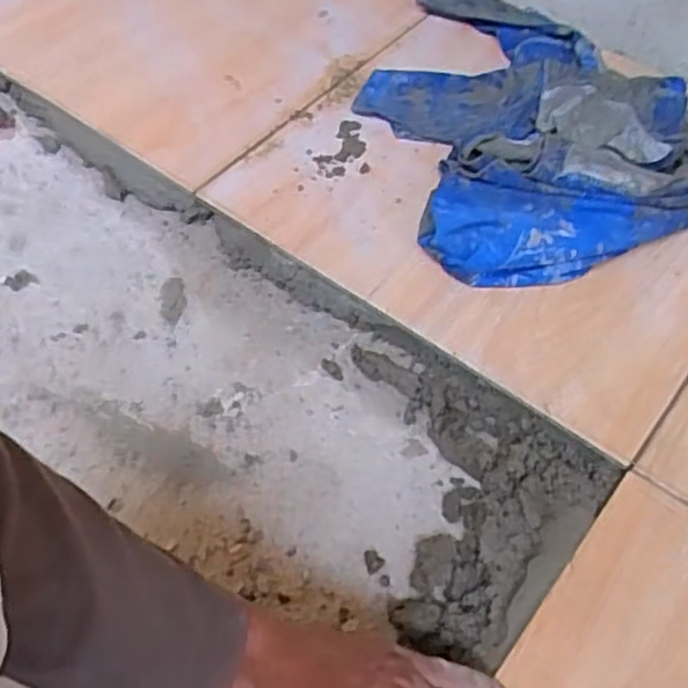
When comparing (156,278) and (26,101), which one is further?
(26,101)

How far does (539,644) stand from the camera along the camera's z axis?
44.0 centimetres

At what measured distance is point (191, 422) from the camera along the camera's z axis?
1.834 ft

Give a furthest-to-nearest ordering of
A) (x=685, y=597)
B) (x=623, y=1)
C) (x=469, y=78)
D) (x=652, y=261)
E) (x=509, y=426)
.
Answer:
(x=623, y=1) > (x=469, y=78) > (x=652, y=261) > (x=509, y=426) > (x=685, y=597)

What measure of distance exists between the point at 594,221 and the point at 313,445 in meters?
0.275

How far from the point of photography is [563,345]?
1.820ft

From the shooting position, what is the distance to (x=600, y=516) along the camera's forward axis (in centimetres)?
48.0

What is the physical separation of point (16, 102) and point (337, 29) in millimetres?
327

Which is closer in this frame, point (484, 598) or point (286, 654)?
point (286, 654)

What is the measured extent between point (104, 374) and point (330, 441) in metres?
0.177

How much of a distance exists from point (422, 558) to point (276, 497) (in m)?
0.107

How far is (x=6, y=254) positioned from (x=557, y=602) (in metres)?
0.505

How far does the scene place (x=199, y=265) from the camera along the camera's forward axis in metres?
0.644

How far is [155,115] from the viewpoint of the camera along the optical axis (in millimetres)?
710

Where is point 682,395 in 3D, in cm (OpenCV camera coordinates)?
(23.3, 3.5, 53.2)

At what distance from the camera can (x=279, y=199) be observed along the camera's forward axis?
644 millimetres

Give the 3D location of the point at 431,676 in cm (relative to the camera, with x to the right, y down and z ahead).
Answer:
(4.4, 16.8, 39.8)

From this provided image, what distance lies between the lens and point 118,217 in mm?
680

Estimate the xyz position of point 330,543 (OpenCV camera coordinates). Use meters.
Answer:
(-0.008, 0.128, 0.502)

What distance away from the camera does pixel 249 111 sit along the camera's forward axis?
70.7 cm

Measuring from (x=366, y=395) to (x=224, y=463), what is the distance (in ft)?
0.368

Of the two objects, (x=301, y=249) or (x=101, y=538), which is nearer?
(x=101, y=538)

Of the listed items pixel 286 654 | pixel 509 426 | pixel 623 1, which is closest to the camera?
pixel 286 654
